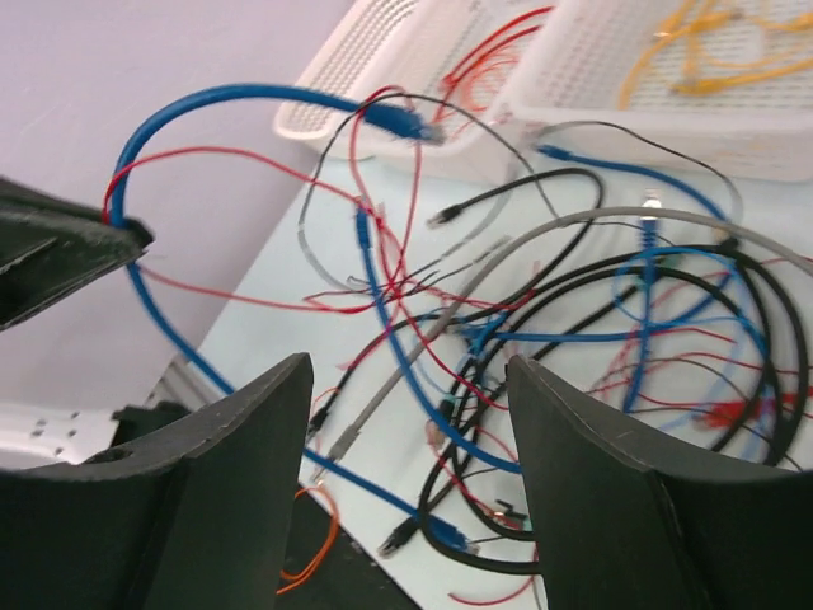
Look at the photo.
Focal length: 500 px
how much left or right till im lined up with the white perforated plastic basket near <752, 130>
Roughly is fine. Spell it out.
Twenty centimetres right.
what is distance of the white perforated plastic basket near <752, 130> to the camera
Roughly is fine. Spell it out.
Twenty-nine centimetres.
